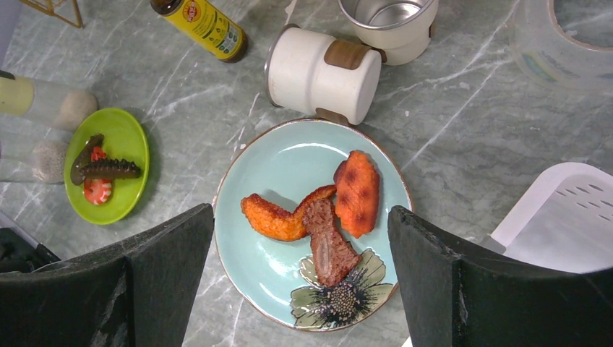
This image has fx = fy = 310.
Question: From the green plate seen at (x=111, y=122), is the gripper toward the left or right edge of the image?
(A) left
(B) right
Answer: B

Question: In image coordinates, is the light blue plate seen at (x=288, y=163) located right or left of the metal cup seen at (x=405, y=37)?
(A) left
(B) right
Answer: A

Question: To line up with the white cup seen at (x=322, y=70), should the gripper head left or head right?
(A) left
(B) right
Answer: B

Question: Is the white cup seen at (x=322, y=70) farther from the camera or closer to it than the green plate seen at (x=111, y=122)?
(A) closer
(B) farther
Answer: A

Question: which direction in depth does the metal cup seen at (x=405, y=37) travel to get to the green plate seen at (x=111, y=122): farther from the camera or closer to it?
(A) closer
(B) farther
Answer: B

